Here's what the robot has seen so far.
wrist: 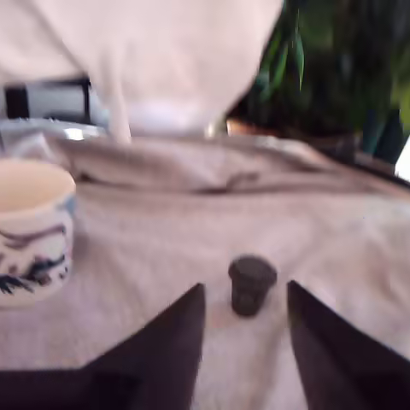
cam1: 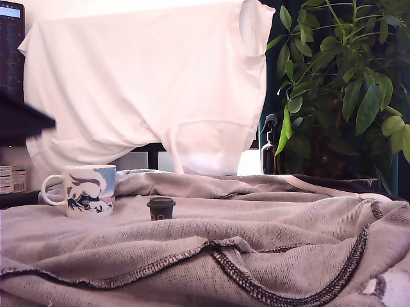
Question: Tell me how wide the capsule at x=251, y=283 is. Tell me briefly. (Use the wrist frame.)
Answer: The true width of the capsule at x=251, y=283 is 3.0 centimeters.

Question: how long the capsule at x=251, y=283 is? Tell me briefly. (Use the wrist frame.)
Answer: End to end, the capsule at x=251, y=283 spans about 4.5 centimeters.

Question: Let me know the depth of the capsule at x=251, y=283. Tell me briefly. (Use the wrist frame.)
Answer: The capsule at x=251, y=283 sits 27.0 centimeters from the camera.

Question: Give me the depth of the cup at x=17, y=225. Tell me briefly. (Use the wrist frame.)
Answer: The cup at x=17, y=225 is at a depth of 23.1 centimeters.

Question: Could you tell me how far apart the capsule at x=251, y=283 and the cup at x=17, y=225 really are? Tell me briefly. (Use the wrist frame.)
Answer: The 3D distance between the capsule at x=251, y=283 and the cup at x=17, y=225 comes to 15.2 centimeters.

